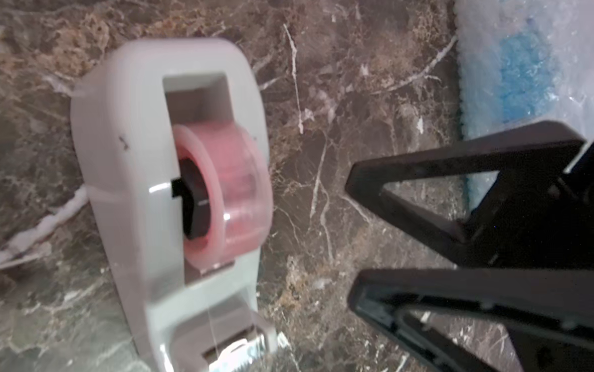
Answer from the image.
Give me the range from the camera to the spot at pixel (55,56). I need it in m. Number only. 0.113
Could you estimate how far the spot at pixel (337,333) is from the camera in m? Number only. 0.226
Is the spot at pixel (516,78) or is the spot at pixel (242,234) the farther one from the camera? spot at pixel (516,78)
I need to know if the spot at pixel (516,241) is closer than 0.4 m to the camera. Yes.
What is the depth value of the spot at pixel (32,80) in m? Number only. 0.107
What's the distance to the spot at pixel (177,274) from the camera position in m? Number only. 0.108
